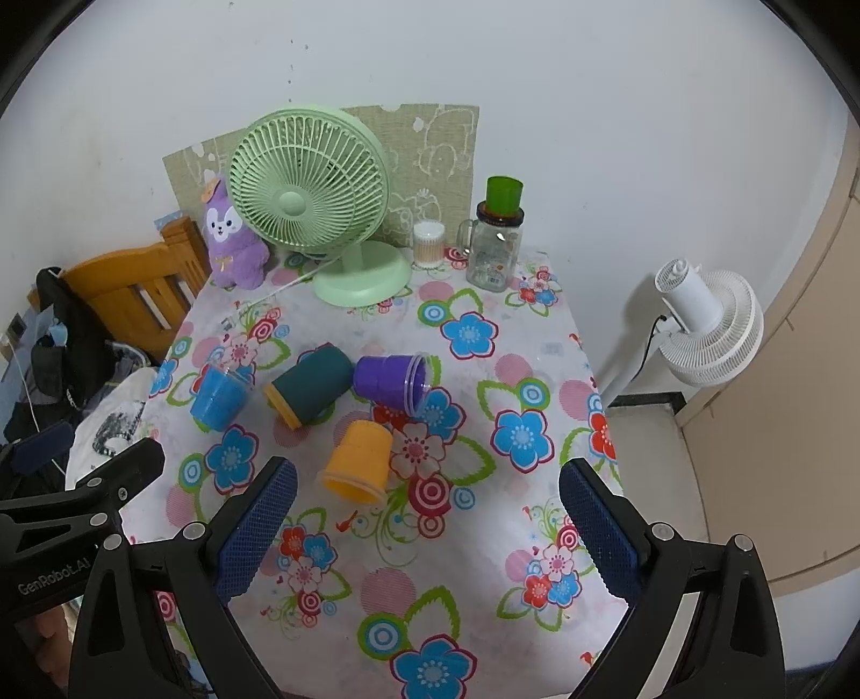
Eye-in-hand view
Starting from the centre of the picture, which direction leads toward the purple plush toy, left or right?
(1) left
(2) right
-> (1)
With a gradient filter shading the lower part of the frame, which of the yellow cup or the green desk fan receives heavier shading?
(1) the yellow cup
(2) the green desk fan
-> (1)
Pushing a blind up over this picture from the bottom, which disappears first: the yellow cup or the green desk fan?
(1) the green desk fan
(2) the yellow cup
-> (2)
When sorting by increasing size, is it an error if the yellow cup comes later than the green desk fan?
(1) yes
(2) no
-> (1)
If the robot must push one through a tight opening, which is the safer choice, the yellow cup or the green desk fan?
(1) the yellow cup
(2) the green desk fan
-> (1)
Suppose one were moved onto the camera's line of sight to the other, both keeping their distances. Which of the yellow cup or the purple plush toy would be blocked?
(1) the yellow cup
(2) the purple plush toy
-> (2)
